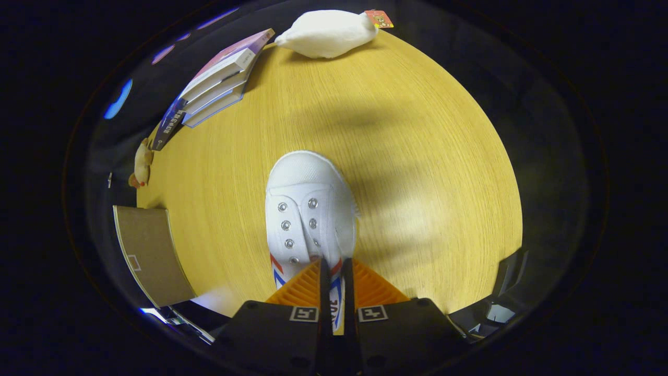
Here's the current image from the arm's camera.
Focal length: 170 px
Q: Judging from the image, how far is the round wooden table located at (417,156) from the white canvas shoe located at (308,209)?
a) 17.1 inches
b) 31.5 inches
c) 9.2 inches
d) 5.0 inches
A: d) 5.0 inches
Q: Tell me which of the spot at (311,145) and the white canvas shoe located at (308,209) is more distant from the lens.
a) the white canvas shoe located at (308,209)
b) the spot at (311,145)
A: b) the spot at (311,145)
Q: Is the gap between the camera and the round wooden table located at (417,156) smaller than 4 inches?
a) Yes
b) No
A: b) No
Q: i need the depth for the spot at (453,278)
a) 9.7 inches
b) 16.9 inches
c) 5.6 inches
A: c) 5.6 inches
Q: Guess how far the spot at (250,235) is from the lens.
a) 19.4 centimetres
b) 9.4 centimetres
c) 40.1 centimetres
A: a) 19.4 centimetres
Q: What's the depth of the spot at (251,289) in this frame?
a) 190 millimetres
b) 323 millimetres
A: a) 190 millimetres
